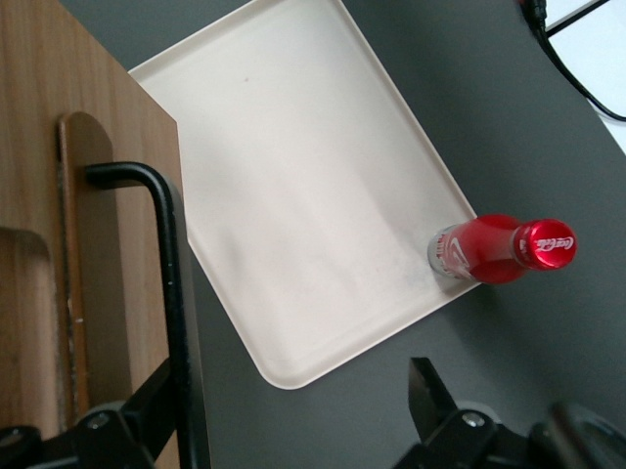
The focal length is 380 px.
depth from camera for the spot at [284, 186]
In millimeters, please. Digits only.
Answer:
409
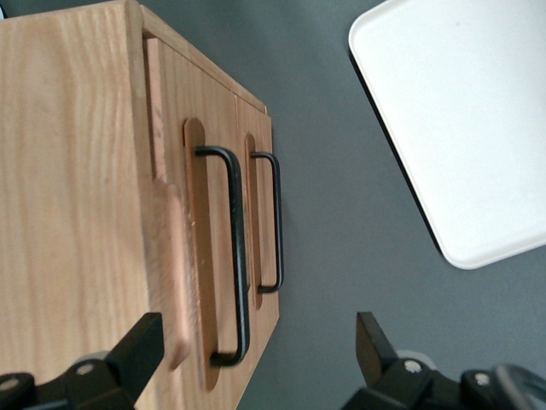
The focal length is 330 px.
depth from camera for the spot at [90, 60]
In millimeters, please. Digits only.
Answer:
190
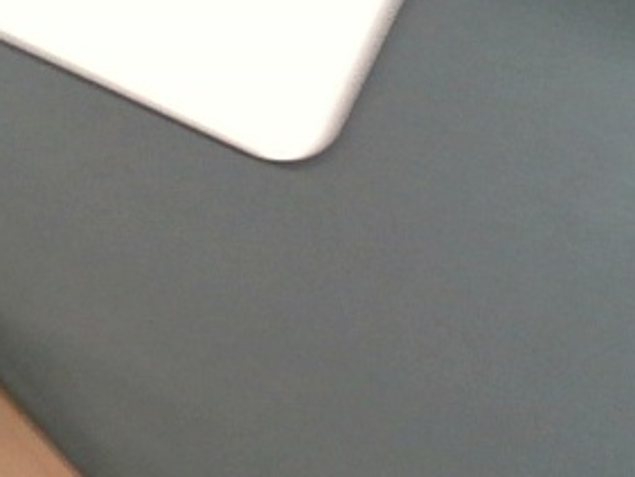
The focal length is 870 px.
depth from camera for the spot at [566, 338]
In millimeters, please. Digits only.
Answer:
595
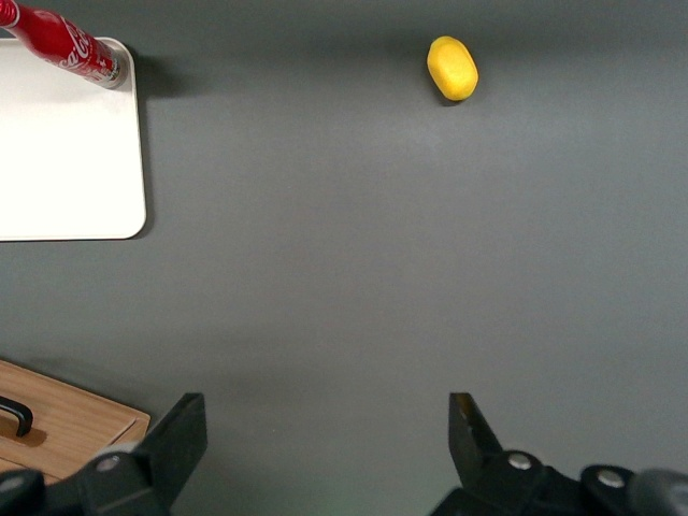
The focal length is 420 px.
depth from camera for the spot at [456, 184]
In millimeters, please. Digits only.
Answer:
594
